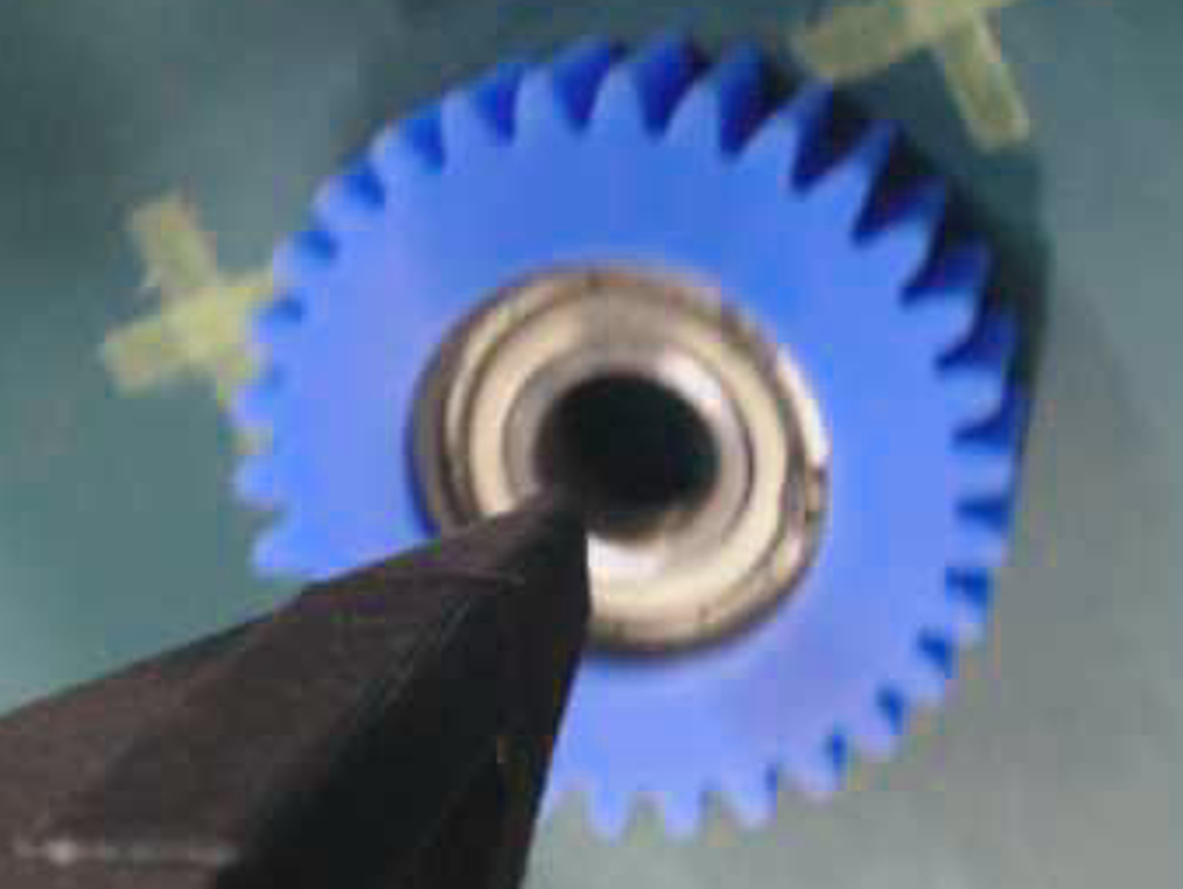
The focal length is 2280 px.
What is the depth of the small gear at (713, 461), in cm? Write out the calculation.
Physical span: about 6.5 cm
Opposite edges: (354, 168), (953, 658)
Apparent span = sqrt((953 - 354)^2 + (658 - 168)^2) = 774 px
Distance from the camera = focal length * physical span / apparent span = 2280 * 6.5 / 774 = 19.1 cm
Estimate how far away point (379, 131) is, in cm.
20.1
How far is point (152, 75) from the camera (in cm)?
20.2
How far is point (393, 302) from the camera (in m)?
0.19
